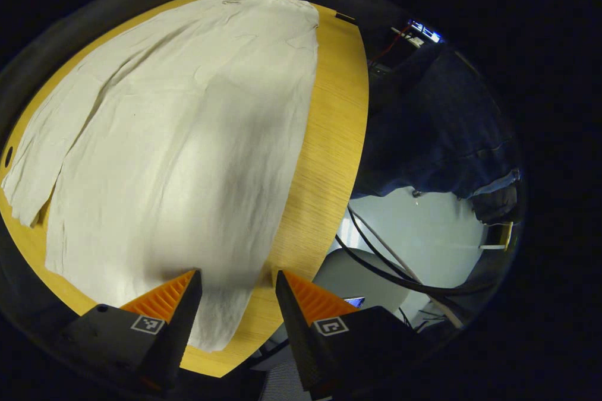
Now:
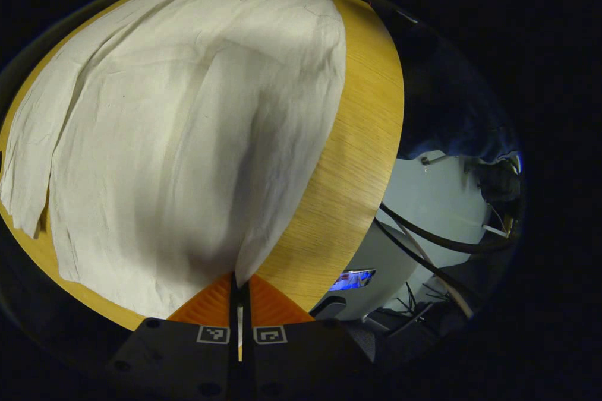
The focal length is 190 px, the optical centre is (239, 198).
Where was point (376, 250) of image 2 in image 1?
[364, 278]
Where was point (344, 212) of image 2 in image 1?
[309, 220]
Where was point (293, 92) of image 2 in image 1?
[264, 119]
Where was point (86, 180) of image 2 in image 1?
[91, 179]
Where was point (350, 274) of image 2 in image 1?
hidden
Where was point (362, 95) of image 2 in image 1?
[326, 119]
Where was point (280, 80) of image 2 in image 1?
[255, 110]
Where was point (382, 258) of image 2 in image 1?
[371, 287]
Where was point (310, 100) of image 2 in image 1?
[277, 125]
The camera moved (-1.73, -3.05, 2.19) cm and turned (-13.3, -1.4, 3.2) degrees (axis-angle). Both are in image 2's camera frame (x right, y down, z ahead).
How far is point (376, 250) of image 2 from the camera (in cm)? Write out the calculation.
Match in image 1: (364, 278)
Lens distortion: too large to triangulate
Depth ≈ 42.2 cm
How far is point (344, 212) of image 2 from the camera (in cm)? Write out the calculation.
Match in image 1: (309, 220)
Lens distortion: too large to triangulate
Depth ≈ 13.0 cm
